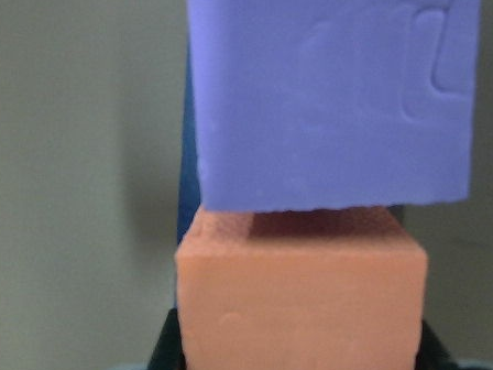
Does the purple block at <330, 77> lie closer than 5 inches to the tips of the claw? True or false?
true
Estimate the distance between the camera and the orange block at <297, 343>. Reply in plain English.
It's about 4.8 inches away.
